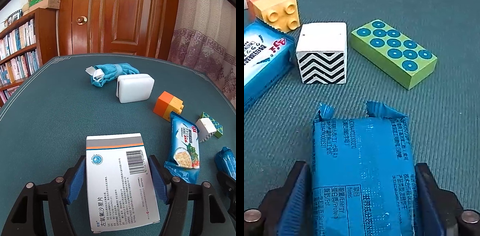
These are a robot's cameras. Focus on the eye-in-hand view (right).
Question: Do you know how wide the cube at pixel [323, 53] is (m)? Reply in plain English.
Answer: The breadth of the cube at pixel [323, 53] is about 0.03m.

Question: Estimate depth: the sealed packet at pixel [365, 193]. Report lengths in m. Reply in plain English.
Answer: Looking through the camera, the sealed packet at pixel [365, 193] is about 0.10m away.

